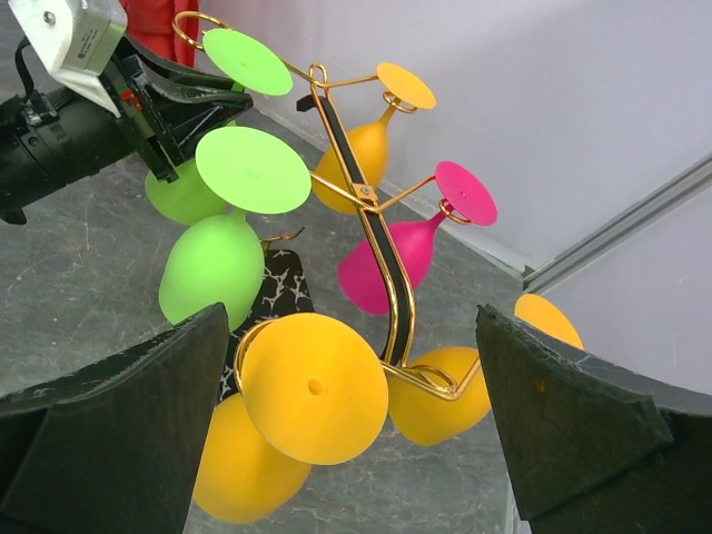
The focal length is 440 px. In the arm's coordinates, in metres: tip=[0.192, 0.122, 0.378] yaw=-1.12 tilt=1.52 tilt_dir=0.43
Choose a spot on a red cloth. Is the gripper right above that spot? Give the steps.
Red cloth: at (149, 16)
Where the gripper would land: (287, 384)
Gap right in the image ~ -0.145 m
Gap up in the image ~ 0.340 m
Image right, in the arm's axes = (cos(yaw), sin(yaw)) = (cos(-1.12), sin(-1.12)) = (0.436, -0.900)
Image up, in the arm's axes = (-sin(yaw), cos(yaw)) = (0.900, 0.436)
Move = gap right * image right + gap up * image up = -0.145 * (0.436, -0.900) + 0.340 * (0.900, 0.436) = (0.243, 0.279) m
Goal = tip + move = (0.192, 0.122) + (0.243, 0.279) = (0.435, 0.401) m
Distance to move = sqrt(0.243**2 + 0.279**2) = 0.370 m
Lined up (within 0.02 m)? 0.370 >= 0.02, so no
